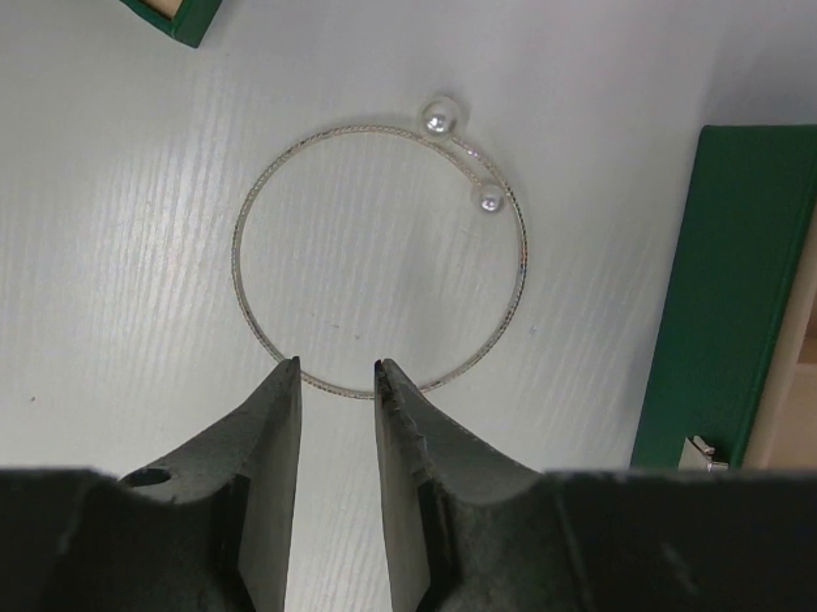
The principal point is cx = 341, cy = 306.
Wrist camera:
Give the pearl bead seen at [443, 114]'s location relative to the fingertip point as (x, y, z) in centimetres; axes follow the camera with x right, y down, z forward.
(3.6, -8.2, 4.1)
